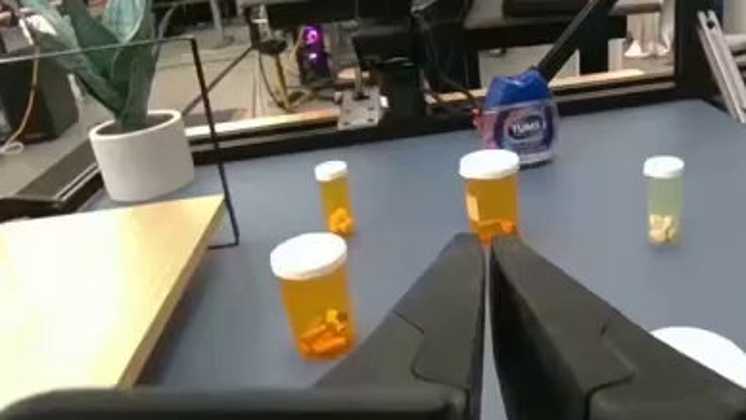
How far off is the white cap located at (311, 254) from whoever took this picture in centimetres?
=> about 33 centimetres
Is the white cap located at (311, 254) to your left, gripper-wise?
=> yes
